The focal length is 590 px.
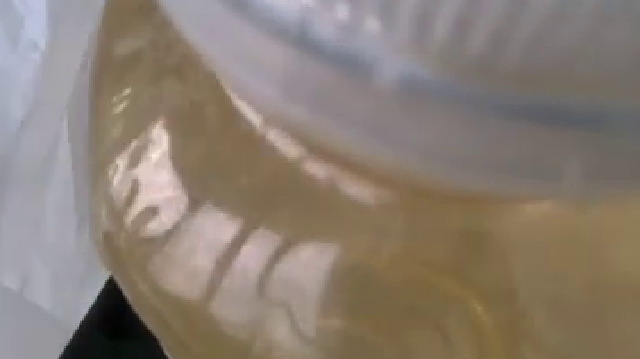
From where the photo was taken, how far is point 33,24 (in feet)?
0.467

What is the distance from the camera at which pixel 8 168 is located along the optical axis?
15.4 cm

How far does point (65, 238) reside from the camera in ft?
0.537

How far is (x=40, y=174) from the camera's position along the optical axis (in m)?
0.158

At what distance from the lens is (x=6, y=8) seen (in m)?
0.141
